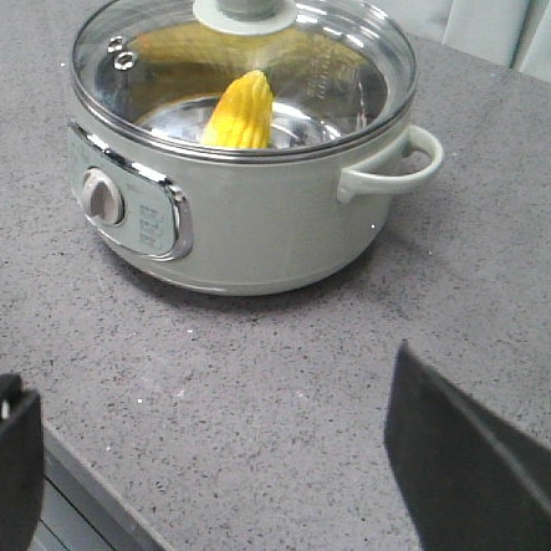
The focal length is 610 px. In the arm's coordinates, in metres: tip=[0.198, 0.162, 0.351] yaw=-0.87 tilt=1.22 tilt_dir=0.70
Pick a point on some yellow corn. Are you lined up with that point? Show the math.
Yellow corn: at (240, 122)
Where the gripper would land if lowered straight down: below the picture
Offset right in the picture ≈ 0.025 m
Offset up in the picture ≈ 0.334 m
Picture right, in the arm's axes = (cos(yaw), sin(yaw)) = (cos(-0.87), sin(-0.87)) = (0.645, -0.764)
Picture up, in the arm's axes = (-sin(yaw), cos(yaw)) = (0.764, 0.645)
Move = offset right * picture right + offset up * picture up = 0.025 * (0.645, -0.764) + 0.334 * (0.764, 0.645) = (0.271, 0.196) m
New position = tip + move = (0.198, 0.162) + (0.271, 0.196) = (0.469, 0.358) m
Length of the move = sqrt(0.271^2 + 0.196^2) = 0.334 m
Lined up (within 0.02 m)? 0.334 >= 0.02, so no
